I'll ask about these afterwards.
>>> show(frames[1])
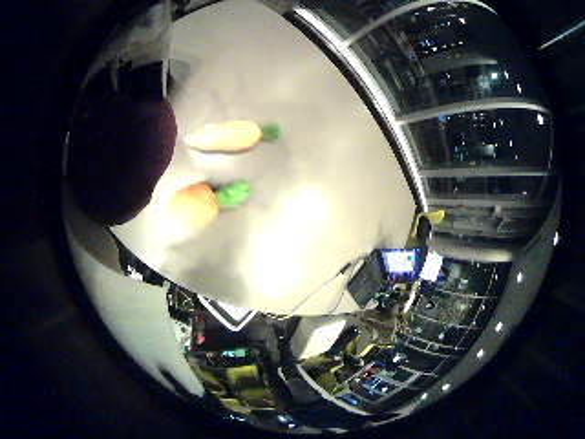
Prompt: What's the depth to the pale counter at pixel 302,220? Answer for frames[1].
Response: Looks like 16.0 inches.

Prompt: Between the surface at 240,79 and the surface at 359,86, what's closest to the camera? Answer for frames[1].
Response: Closer: the surface at 240,79

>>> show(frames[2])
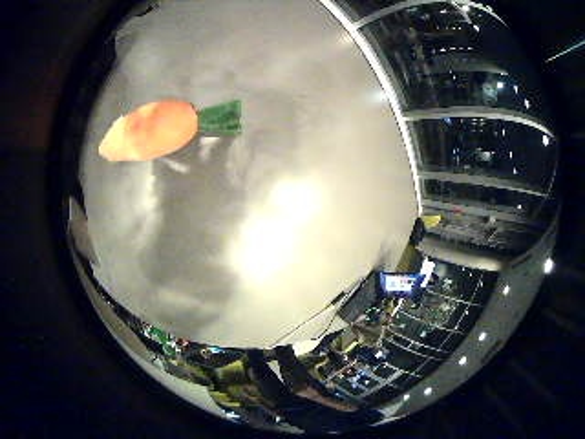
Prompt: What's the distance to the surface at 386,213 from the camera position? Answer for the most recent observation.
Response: Somewhere near 20.3 inches.

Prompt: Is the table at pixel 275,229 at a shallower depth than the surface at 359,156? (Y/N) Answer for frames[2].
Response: Y

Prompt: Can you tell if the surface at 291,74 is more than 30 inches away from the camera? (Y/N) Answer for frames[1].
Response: N

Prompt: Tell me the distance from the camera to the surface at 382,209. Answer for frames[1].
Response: Approximately 26.8 inches.

